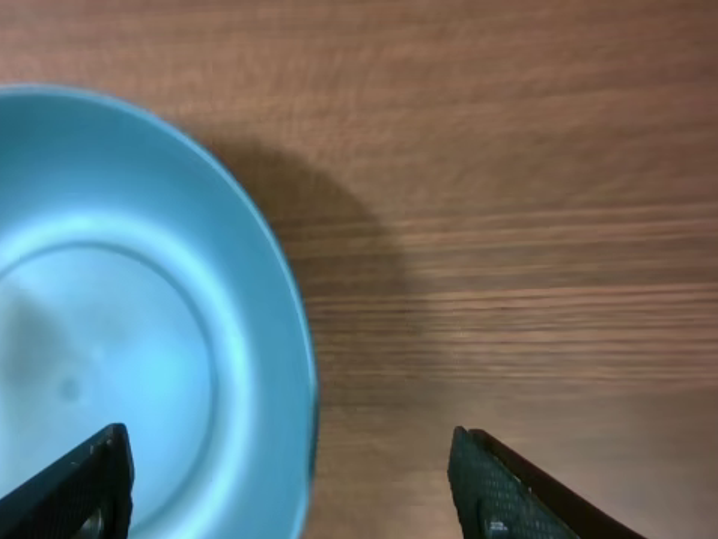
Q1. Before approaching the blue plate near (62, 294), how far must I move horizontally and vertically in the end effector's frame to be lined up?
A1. 9.9cm left; 2.0cm down

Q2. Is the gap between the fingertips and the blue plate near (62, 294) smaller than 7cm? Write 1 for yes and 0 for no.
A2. 0

